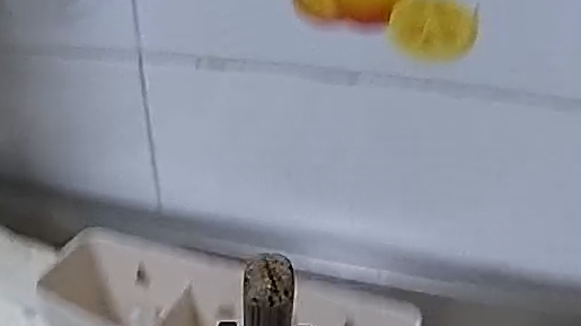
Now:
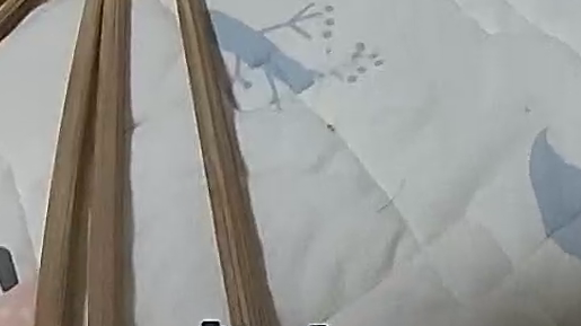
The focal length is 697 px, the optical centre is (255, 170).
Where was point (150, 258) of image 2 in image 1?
out of view
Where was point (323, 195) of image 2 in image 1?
out of view
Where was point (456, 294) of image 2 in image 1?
out of view
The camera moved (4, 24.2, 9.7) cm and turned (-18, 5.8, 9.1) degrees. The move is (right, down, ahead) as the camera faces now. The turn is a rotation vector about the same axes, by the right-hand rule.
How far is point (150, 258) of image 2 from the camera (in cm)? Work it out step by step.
Match in image 1: out of view, so can't triangulate
Estimated depth ~ 15.4 cm
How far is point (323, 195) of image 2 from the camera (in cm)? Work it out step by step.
Match in image 1: out of view, so can't triangulate
Estimated depth ~ 16.0 cm
